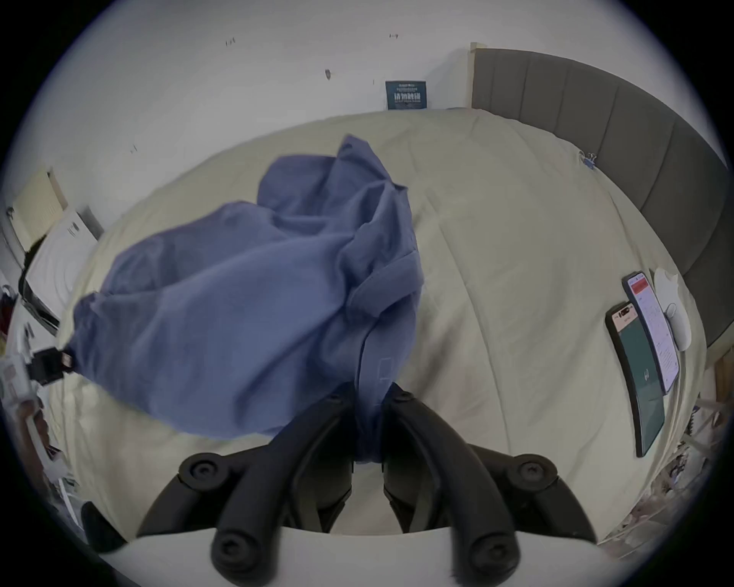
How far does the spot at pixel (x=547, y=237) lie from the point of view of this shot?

approx. 18 centimetres

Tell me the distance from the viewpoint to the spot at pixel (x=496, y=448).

approx. 10 centimetres

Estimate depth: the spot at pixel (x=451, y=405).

approx. 12 centimetres

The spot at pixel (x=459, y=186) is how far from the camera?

approx. 23 centimetres

